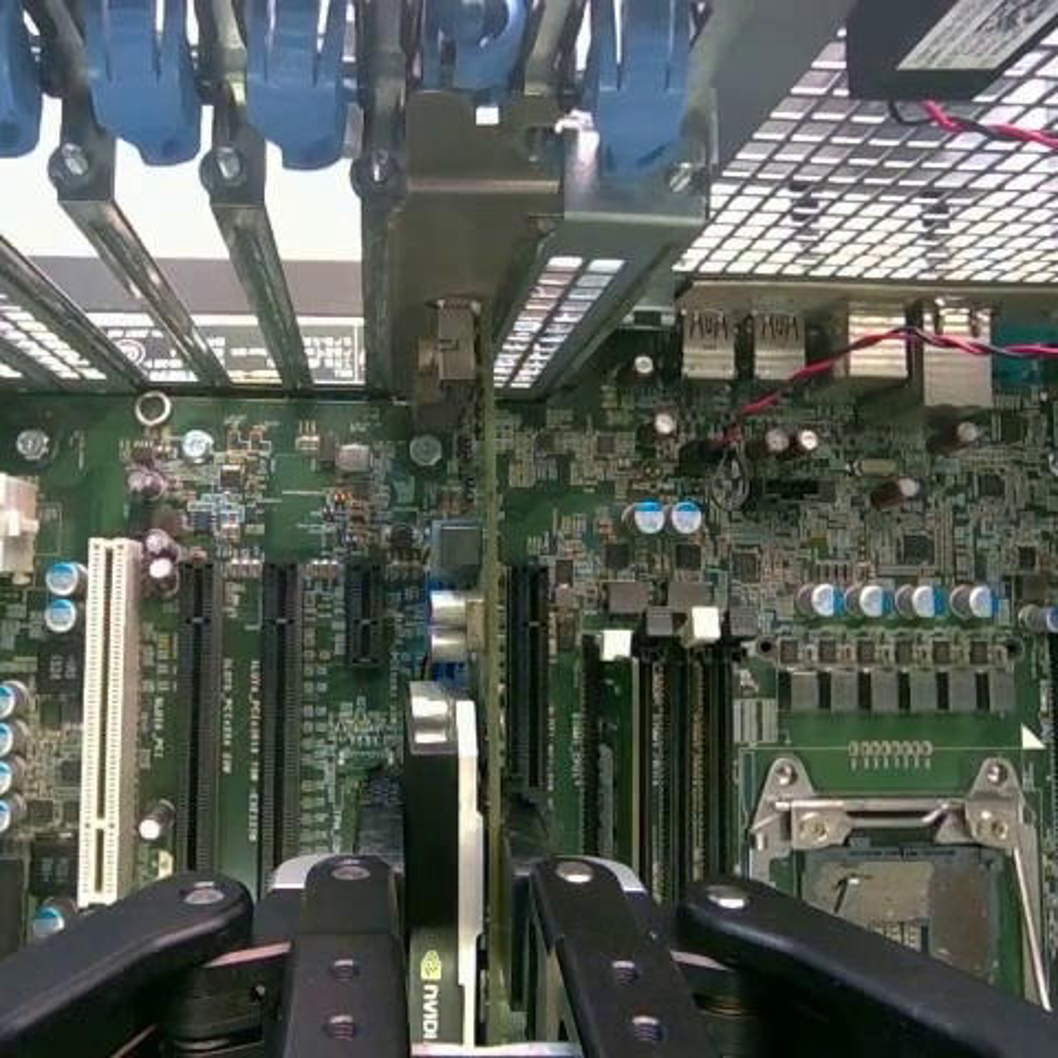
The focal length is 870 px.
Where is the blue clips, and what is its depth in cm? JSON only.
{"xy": [142, 69], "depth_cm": 10.1}
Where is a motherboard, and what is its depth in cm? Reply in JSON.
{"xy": [294, 508], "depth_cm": 22.2}
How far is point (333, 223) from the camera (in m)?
0.126
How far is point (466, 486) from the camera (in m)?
0.224
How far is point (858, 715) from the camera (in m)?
0.222
